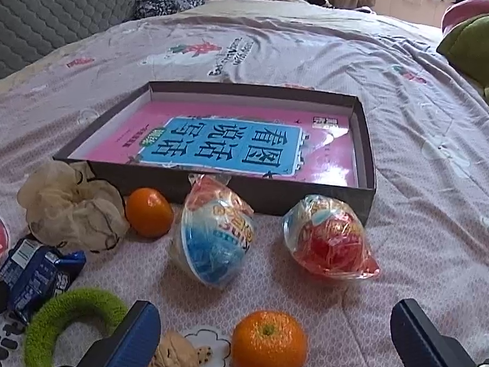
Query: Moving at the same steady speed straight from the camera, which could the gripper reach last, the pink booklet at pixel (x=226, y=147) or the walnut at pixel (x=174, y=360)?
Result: the pink booklet
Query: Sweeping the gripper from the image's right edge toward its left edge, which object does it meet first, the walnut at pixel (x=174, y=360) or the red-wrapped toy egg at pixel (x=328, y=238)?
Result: the red-wrapped toy egg
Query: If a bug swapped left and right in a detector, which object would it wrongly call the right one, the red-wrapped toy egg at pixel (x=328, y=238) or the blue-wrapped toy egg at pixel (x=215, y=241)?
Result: the blue-wrapped toy egg
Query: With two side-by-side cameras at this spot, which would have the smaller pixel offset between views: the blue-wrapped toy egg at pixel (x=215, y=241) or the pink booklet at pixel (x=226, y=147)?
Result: the pink booklet
